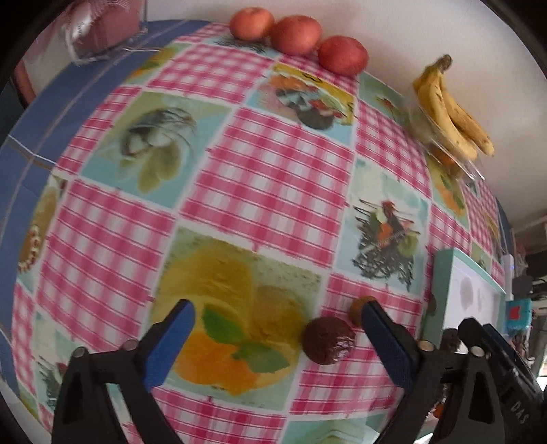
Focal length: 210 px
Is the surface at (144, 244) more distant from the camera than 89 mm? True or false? True
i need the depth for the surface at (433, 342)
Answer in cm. 14.4 cm from the camera.
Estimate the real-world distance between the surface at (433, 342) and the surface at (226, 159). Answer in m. Just about 0.252 m.
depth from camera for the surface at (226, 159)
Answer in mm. That's 155 mm.
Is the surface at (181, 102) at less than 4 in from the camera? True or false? False
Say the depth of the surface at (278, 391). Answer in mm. Maybe 125 mm.
